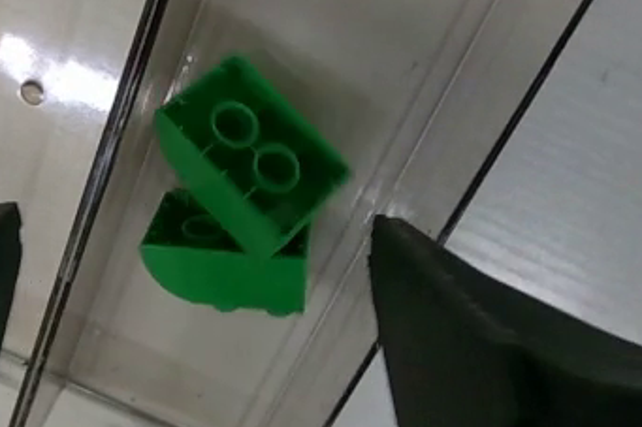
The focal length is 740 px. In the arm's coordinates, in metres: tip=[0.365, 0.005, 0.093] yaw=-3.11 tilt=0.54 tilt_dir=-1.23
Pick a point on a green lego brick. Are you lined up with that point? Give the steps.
Green lego brick: pixel (240, 147)
Where the gripper would land: (229, 145)
Gap right in the picture ≈ 0.003 m
Gap up in the picture ≈ 0.000 m
Picture right, in the arm's axes = (cos(yaw), sin(yaw)) = (cos(-3.11), sin(-3.11)) = (-1.000, -0.032)
Picture up, in the arm's axes = (-sin(yaw), cos(yaw)) = (0.032, -1.000)
Move = gap right * picture right + gap up * picture up = 0.003 * (-1.000, -0.032) + 0.000 * (0.032, -1.000) = (-0.003, 0.000) m
Target = tip + move = (0.365, 0.005) + (-0.003, 0.000) = (0.362, 0.005) m
Distance to move = sqrt((-0.003)^2 + 0.000^2) = 0.003 m
Lined up (within 0.02 m)? 0.003 < 0.02, so yes
